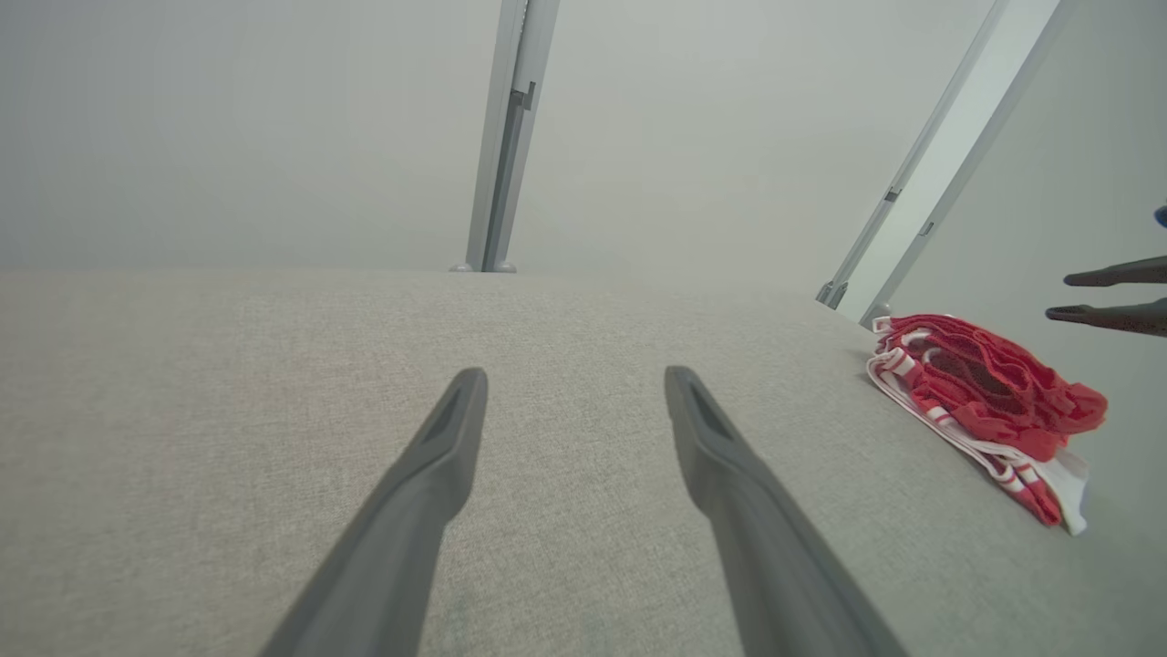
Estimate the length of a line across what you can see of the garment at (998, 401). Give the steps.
True size: about 9.1 cm
Endpoints: (959, 450), (1035, 357)
Size in pixels = sqrt((1035 - 959)^2 + (450 - 357)^2) = 120 px
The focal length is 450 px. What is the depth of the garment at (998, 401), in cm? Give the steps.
Depth = focal length * true size / size in pixels = 450 * 9.1 / 120 = 34.1 cm
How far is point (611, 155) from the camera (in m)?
0.697
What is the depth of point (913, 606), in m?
0.202
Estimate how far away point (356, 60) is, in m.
0.473
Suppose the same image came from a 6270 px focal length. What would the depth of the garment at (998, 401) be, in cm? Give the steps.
Depth = focal length * true size / size in pixels = 6270 * 9.1 / 120 = 475.5 cm
